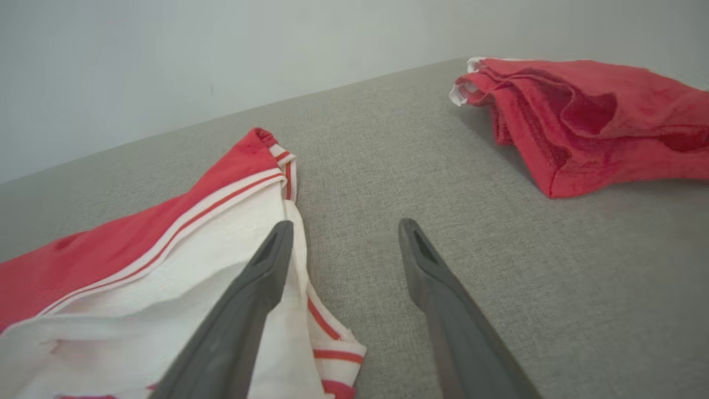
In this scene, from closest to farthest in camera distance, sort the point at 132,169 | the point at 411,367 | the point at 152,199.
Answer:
the point at 411,367, the point at 152,199, the point at 132,169

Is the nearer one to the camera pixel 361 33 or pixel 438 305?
pixel 438 305

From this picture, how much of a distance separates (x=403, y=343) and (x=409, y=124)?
0.644 feet

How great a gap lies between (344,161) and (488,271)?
0.139 metres

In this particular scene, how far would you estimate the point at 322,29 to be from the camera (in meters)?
0.477

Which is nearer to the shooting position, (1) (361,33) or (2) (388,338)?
(2) (388,338)

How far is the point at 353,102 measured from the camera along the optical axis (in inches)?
12.45

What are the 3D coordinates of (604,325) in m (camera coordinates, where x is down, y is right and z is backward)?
(0.049, 0.116, -0.123)

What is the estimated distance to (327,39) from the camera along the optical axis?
487 mm

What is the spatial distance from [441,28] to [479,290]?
1.764ft

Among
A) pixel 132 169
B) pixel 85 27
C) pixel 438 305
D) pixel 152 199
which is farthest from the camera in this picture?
pixel 85 27

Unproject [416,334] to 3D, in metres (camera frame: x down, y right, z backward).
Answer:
(0.055, 0.029, -0.132)

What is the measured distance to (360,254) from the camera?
0.540 ft

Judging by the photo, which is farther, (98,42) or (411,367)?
(98,42)

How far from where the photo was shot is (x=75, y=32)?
426 millimetres

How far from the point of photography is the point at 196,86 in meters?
0.506

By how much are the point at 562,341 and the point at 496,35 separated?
0.595 m

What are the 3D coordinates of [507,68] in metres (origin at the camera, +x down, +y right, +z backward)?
(-0.117, 0.116, -0.205)

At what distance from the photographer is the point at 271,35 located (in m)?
0.473

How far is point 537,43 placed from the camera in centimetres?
53.0

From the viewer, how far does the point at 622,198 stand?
16.5cm

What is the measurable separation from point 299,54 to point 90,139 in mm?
464

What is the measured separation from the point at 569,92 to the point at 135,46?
2.069ft
